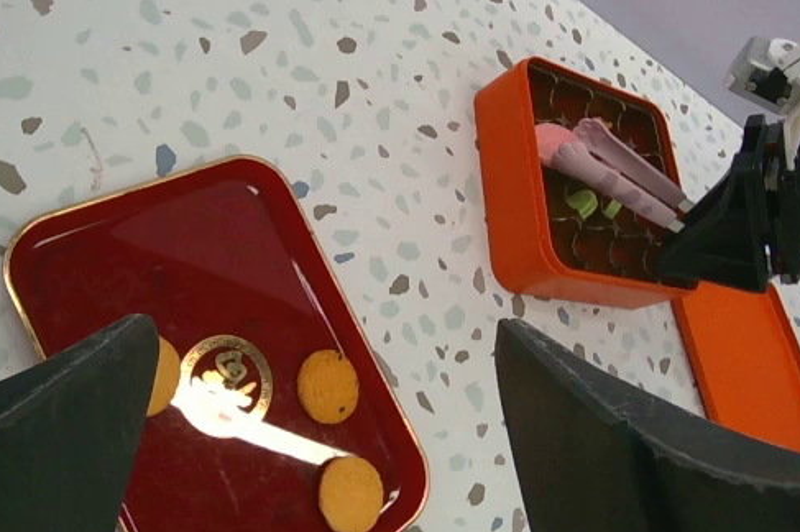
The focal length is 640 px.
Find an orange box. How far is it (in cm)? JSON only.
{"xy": [537, 91], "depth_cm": 52.7}
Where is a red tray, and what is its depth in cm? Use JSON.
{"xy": [206, 250], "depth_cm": 37.7}
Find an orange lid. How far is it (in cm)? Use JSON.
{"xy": [741, 345], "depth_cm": 63.7}
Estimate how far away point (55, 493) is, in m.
0.097
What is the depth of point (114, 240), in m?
0.351
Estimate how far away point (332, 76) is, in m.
0.473
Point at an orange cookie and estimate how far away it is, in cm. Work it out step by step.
Position in the image: (329, 386)
Endpoints: (328, 350), (328, 422)
Span in pixels = 422 - 350 = 72 px
Real span ≈ 4.2 cm
Distance from the camera = focal length × real span / span in pixels = 640 × 4.2 / 72 = 37.3 cm
